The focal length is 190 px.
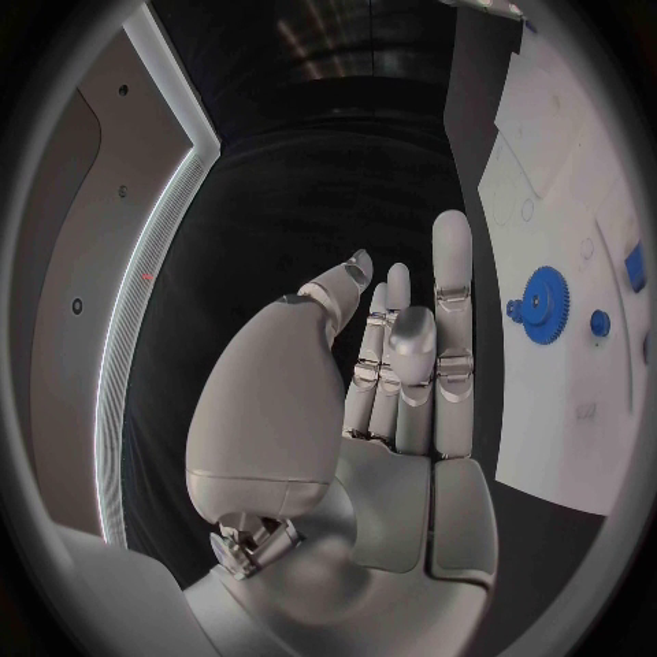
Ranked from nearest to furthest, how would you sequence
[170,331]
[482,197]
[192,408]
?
[482,197] < [192,408] < [170,331]

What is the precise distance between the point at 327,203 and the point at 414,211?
0.367 metres

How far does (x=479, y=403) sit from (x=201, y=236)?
4.374 feet

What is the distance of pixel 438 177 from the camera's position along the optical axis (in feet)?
2.216

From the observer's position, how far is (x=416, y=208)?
25.77 inches

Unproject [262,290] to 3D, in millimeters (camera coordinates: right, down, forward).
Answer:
(-274, -123, 700)

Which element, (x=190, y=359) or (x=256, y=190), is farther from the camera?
(x=256, y=190)

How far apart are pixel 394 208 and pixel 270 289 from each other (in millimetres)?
563

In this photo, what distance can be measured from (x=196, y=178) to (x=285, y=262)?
1.241 metres

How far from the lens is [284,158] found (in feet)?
3.011

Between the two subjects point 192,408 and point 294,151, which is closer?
point 192,408

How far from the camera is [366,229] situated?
67.5 cm

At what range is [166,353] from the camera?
0.747 m

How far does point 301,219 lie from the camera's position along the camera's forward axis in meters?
0.752

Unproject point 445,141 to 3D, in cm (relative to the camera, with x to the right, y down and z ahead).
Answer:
(64.5, -85.6, 73.2)

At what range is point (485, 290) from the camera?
0.258 metres

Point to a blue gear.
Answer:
[541, 296]

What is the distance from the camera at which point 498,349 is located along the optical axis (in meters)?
0.201
